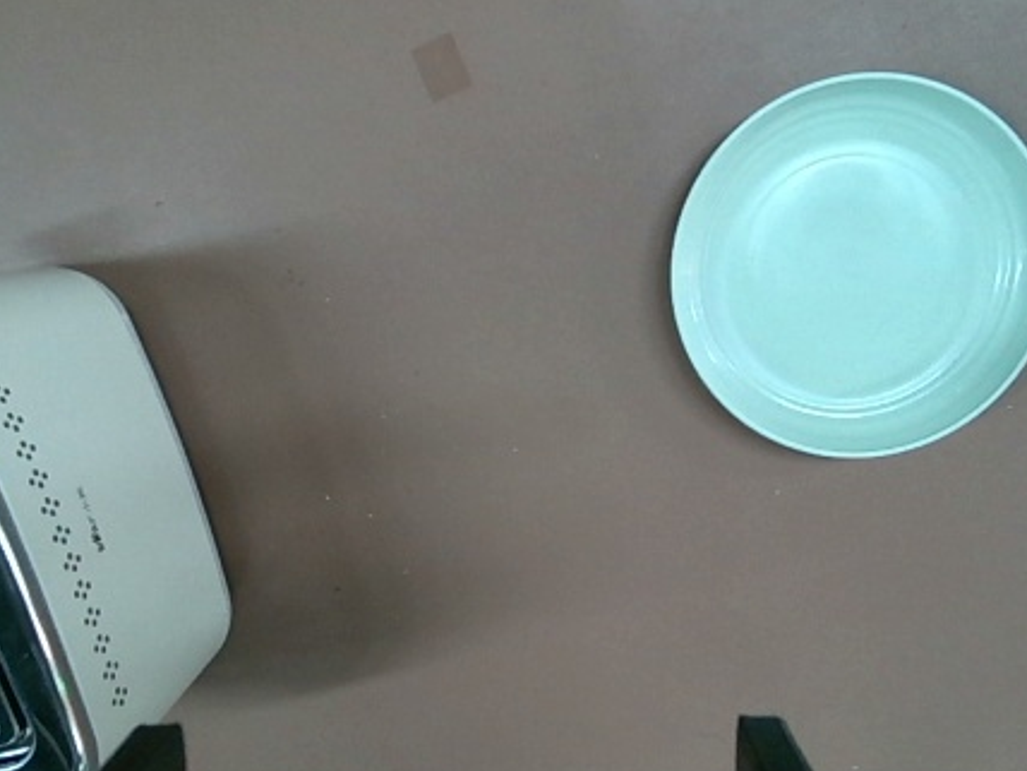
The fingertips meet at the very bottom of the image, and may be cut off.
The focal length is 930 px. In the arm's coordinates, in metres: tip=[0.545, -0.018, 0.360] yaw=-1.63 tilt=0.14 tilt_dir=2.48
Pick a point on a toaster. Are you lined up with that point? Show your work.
Toaster: pixel (101, 462)
Spot straight below the gripper: (558, 368)
Error right in the picture ~ -0.216 m
Error up in the picture ~ -0.025 m
Picture right, in the arm's axes = (cos(yaw), sin(yaw)) = (cos(-1.63), sin(-1.63)) = (-0.059, -0.998)
Picture up, in the arm's axes = (-sin(yaw), cos(yaw)) = (0.998, -0.059)
Move = error right * picture right + error up * picture up = -0.216 * (-0.059, -0.998) + (-0.025) * (0.998, -0.059) = (-0.012, 0.217) m
Goal = tip + move = (0.545, -0.018) + (-0.012, 0.217) = (0.533, 0.199) m
Length of the move = sqrt((-0.012)**2 + 0.217**2) = 0.217 m
Lined up (within 0.02 m)? 0.217 >= 0.02, so no
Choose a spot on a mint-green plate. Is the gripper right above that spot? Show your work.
Mint-green plate: pixel (867, 267)
Spot straight below the gripper: (558, 368)
Error right in the picture ~ 0.167 m
Error up in the picture ~ 0.054 m
Picture right, in the arm's axes = (cos(yaw), sin(yaw)) = (cos(-1.63), sin(-1.63)) = (-0.059, -0.998)
Picture up, in the arm's axes = (-sin(yaw), cos(yaw)) = (0.998, -0.059)
Move = error right * picture right + error up * picture up = 0.167 * (-0.059, -0.998) + 0.054 * (0.998, -0.059) = (0.044, -0.170) m
Goal = tip + move = (0.545, -0.018) + (0.044, -0.170) = (0.589, -0.188) m
Length of the move = sqrt(0.044**2 + (-0.170)**2) = 0.176 m
Lined up (within 0.02 m)? 0.176 >= 0.02, so no
